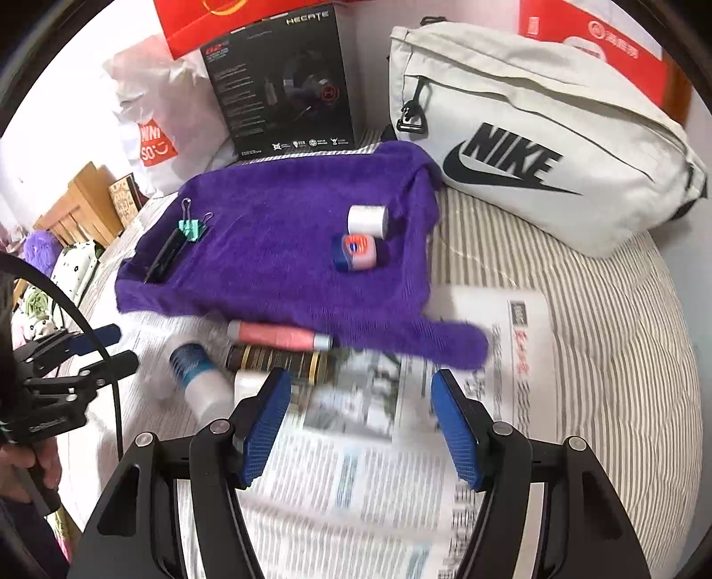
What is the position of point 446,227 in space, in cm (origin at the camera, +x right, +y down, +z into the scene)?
(8.3, -7.4, 25.5)

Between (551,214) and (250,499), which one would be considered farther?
(551,214)

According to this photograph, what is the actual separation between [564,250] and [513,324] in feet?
0.42

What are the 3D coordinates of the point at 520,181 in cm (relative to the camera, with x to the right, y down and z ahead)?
(15.1, -11.6, 21.1)

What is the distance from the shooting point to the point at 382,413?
0.17 meters

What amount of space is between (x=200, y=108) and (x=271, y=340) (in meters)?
0.39

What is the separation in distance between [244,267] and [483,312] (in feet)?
0.72

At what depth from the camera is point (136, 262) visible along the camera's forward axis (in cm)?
24.5

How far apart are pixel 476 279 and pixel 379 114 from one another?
0.35 m

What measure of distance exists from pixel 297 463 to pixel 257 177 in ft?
1.08

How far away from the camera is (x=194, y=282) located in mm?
250

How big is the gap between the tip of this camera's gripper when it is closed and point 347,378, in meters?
0.06

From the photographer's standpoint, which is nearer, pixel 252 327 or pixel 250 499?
pixel 250 499

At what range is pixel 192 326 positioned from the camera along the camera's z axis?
226mm

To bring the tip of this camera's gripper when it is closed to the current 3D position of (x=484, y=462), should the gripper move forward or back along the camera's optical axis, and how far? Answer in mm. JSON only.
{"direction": "back", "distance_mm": 66}

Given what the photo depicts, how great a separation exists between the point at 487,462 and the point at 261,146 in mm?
480

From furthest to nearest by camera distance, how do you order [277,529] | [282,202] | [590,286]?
1. [282,202]
2. [590,286]
3. [277,529]

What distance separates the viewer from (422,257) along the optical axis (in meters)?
0.19

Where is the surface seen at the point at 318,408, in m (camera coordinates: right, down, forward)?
(-0.030, 0.072, 0.176)

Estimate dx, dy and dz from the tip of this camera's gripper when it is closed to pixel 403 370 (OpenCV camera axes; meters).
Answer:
(0.028, 0.010, 0.055)

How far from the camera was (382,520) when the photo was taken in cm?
12.7

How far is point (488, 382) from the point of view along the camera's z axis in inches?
6.63

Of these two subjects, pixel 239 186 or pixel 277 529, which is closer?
pixel 277 529

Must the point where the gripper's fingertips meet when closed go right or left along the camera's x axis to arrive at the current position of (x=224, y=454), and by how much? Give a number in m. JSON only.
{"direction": "left", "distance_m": 0.041}

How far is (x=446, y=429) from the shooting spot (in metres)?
0.10

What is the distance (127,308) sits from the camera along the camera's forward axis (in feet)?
0.81

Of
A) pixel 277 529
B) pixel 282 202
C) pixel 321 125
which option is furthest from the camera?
pixel 321 125
